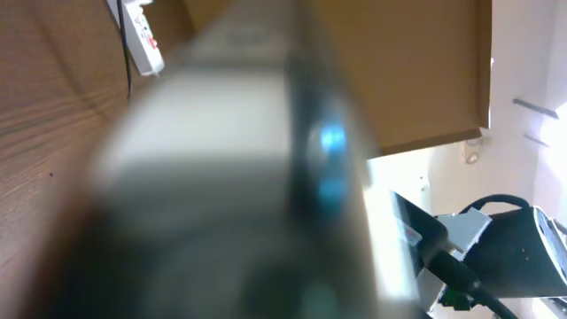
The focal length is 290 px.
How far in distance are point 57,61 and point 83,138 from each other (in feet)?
0.290

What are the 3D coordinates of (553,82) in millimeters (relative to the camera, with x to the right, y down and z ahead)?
(2124, -612, 2252)

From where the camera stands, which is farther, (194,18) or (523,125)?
(523,125)

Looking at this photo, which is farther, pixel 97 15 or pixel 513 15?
pixel 513 15

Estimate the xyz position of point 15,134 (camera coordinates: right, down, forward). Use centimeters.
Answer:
(-23.9, -2.3, 25.3)

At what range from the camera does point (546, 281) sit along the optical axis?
0.585 ft

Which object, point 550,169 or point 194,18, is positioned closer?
point 194,18

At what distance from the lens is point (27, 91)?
0.895ft

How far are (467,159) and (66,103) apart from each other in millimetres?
3036

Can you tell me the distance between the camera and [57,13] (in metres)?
0.334

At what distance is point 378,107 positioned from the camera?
35.18 inches

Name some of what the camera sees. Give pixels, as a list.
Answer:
- phone (229, 177)

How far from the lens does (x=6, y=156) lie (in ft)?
0.789

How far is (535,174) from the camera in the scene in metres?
2.585

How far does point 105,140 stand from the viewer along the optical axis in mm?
359

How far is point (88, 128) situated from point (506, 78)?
290.4cm

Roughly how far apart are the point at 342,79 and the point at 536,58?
2301mm

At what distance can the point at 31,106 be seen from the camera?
0.896ft
